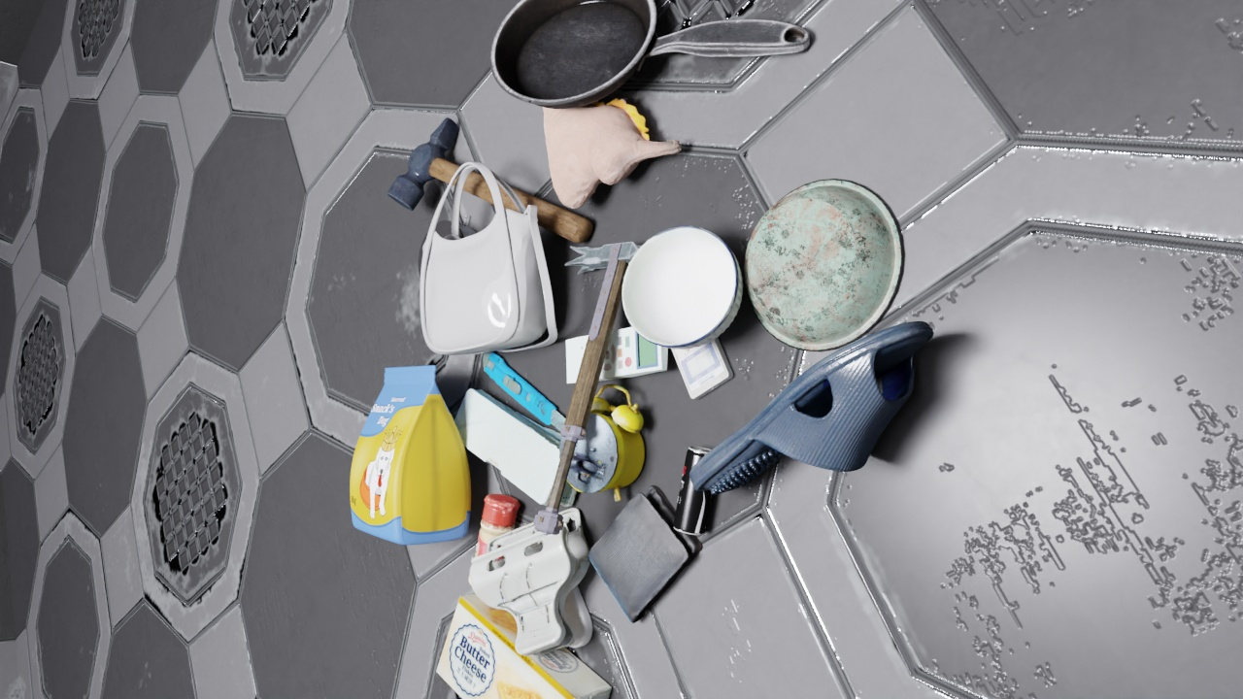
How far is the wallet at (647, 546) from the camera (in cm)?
90.5
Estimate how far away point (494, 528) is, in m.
1.018
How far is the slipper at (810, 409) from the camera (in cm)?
75.1
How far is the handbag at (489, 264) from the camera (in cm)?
103.1
